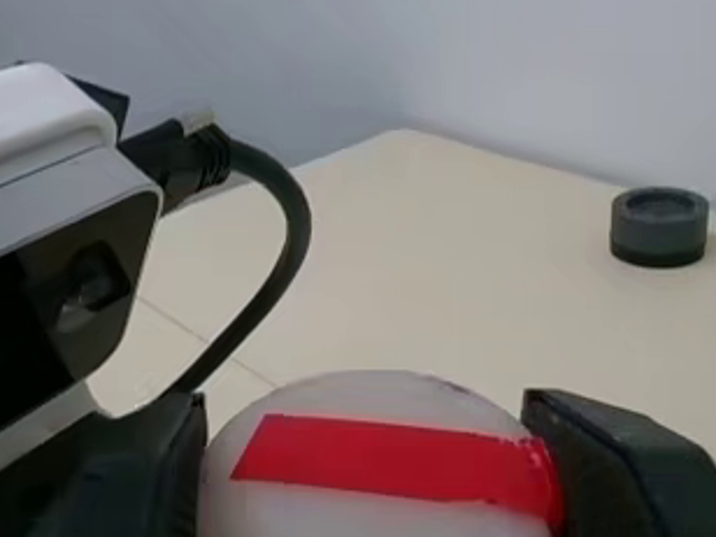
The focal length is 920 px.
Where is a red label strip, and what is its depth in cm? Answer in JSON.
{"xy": [363, 456], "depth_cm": 9.5}
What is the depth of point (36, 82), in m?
0.122
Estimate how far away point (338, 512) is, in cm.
9.1
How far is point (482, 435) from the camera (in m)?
0.097
